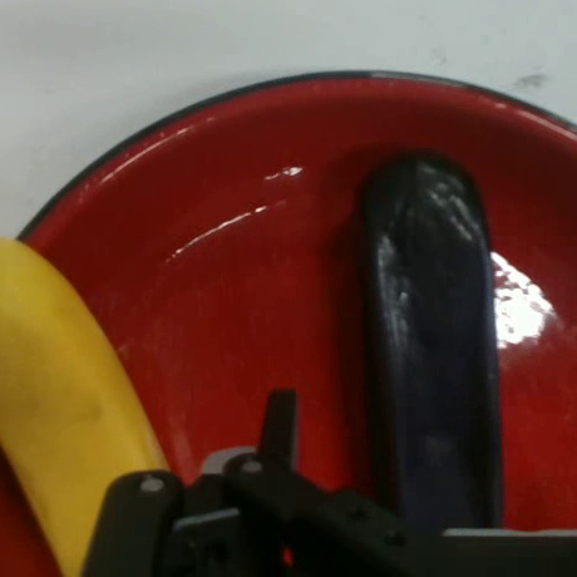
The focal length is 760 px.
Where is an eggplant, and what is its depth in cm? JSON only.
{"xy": [432, 338], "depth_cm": 22.6}
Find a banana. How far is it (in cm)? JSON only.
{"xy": [49, 402], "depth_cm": 19.0}
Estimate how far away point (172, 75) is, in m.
0.276
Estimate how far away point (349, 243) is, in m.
0.262
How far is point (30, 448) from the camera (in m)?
0.191
